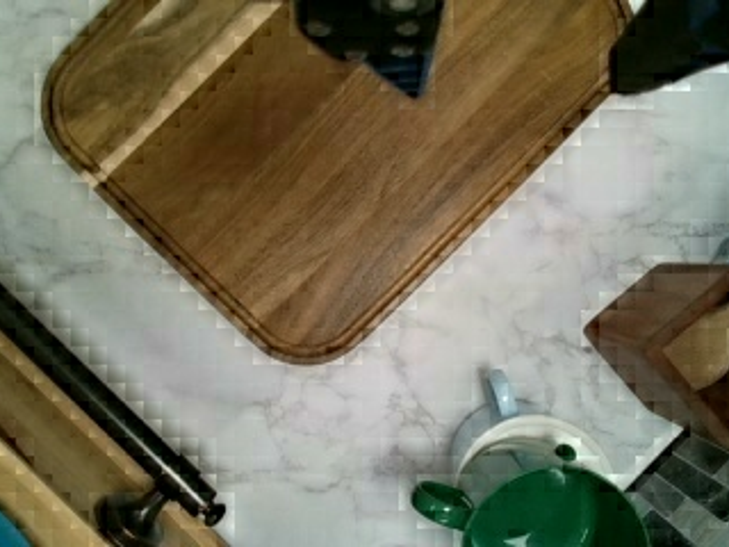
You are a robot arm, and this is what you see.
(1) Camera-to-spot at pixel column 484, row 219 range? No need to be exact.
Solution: 54 centimeters
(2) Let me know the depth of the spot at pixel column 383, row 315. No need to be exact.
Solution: 54 centimeters
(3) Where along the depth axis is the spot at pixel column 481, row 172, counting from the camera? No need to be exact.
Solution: 53 centimeters
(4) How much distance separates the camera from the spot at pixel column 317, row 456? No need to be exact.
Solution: 55 centimeters
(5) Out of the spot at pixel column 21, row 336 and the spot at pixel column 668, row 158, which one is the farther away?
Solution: the spot at pixel column 668, row 158
